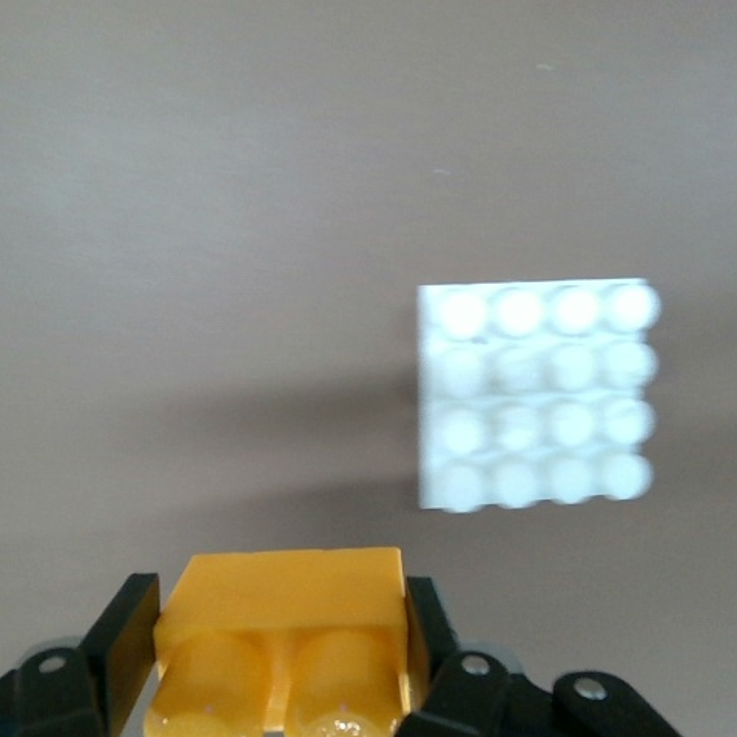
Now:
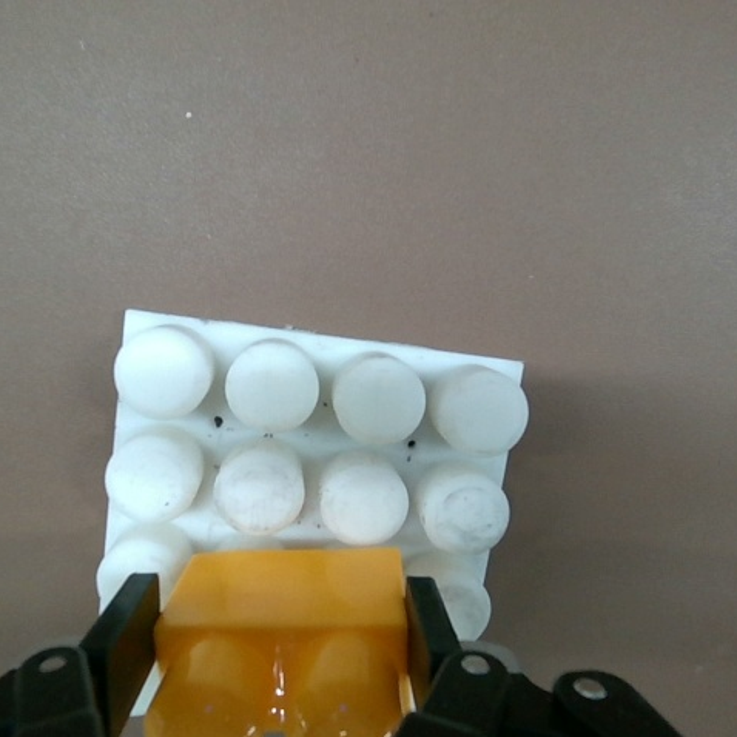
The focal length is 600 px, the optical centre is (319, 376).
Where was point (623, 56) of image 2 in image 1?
[670, 93]
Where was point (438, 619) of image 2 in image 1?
on the gripper
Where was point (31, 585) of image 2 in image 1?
[376, 459]
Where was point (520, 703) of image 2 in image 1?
on the gripper
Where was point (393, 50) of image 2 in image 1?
[544, 113]
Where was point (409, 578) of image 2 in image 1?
on the gripper
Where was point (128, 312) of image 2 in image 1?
[417, 286]
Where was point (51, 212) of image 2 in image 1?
[368, 236]
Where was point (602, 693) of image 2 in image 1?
on the gripper
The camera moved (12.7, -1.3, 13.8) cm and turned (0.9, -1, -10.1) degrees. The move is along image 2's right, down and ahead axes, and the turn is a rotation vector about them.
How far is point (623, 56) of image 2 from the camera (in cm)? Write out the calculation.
Match in image 1: (670, 93)
Lens distortion: small
With the camera's turn undone = (670, 93) rotated by (-0.9, 1, 10.1) degrees = (726, 168)
Disparity in y = 168 − 56 = 112 px
Pixels from centre = 168 − 376 = -208 px
Depth = (focal length × move down − pixels from centre × move ahead) / disparity = (600 × (-1.3) − (-208) × 13.8) / 112 = (-780 − (-2870.4)) / 112 = 2090.4 / 112 = 18.7 cm
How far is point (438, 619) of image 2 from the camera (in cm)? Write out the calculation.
Match in image 1: it moves with the camera, so can't triangulate
Depth by eye ≈ 13.3 cm
